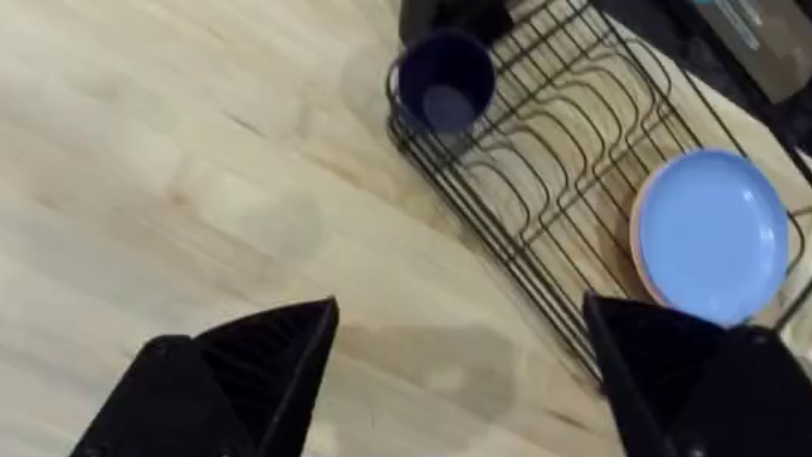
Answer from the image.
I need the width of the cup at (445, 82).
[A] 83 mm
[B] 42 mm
A
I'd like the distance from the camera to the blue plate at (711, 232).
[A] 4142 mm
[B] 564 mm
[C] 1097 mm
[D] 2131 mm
B
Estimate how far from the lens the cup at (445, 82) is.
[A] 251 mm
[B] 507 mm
B
